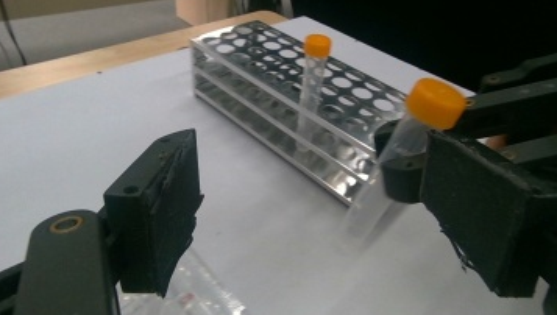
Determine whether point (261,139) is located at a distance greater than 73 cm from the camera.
no

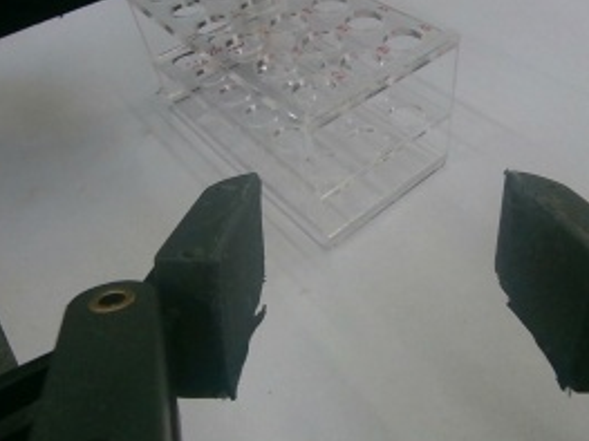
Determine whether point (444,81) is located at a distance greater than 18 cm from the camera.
yes

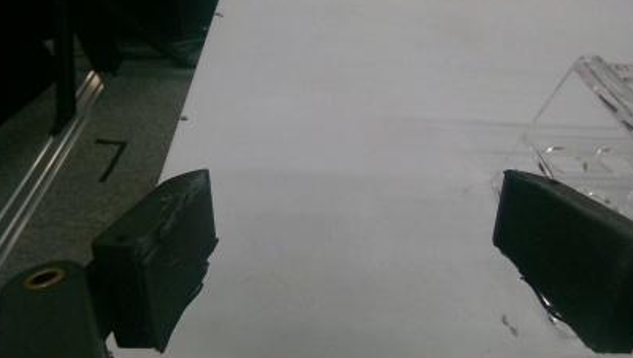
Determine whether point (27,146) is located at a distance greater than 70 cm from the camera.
yes

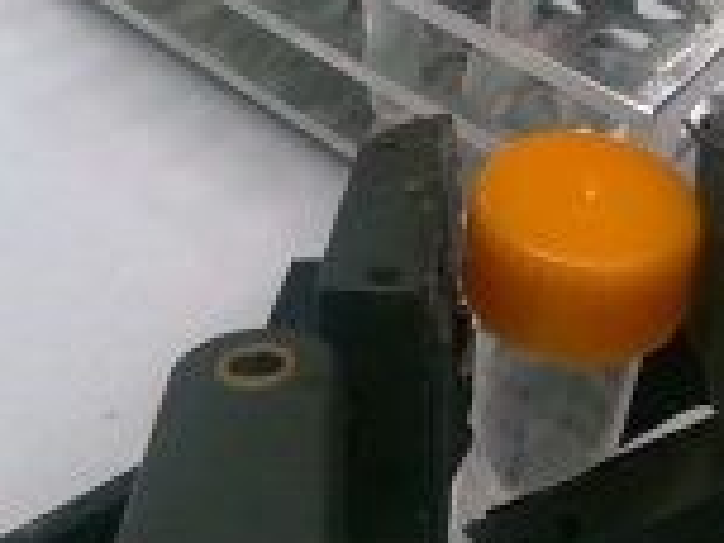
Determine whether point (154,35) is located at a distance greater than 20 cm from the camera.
yes

